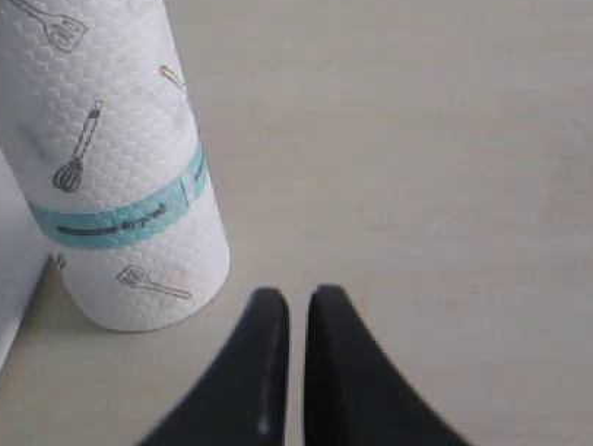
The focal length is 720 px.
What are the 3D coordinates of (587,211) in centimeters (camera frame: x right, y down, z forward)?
(15.4, -0.6, 38.2)

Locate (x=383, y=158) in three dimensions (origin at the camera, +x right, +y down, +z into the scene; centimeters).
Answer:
(5.3, -3.9, 43.4)

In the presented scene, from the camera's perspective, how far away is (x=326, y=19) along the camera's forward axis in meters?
0.585

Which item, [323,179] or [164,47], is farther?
[323,179]

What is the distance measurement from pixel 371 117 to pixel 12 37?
0.269 metres

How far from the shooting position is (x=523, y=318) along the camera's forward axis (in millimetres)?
335

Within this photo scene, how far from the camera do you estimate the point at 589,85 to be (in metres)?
0.471

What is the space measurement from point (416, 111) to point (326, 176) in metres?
0.086

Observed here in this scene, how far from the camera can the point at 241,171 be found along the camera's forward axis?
439mm

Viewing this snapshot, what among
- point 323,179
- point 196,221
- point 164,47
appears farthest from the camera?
point 323,179

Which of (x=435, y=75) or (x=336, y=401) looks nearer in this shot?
(x=336, y=401)

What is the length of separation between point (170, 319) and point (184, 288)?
0.018 metres

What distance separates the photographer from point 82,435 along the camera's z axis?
315 millimetres

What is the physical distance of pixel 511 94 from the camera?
0.473m

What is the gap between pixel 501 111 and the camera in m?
0.458

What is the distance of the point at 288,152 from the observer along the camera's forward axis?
449 millimetres

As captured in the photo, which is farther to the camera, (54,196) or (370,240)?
(370,240)

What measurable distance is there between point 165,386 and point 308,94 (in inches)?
9.61

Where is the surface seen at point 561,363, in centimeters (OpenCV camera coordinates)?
(11.3, 5.9, 31.5)

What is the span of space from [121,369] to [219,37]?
1.067ft

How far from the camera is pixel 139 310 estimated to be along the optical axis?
1.122 ft

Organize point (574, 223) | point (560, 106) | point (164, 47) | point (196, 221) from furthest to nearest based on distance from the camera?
point (560, 106) > point (574, 223) > point (196, 221) > point (164, 47)

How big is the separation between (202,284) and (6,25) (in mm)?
158
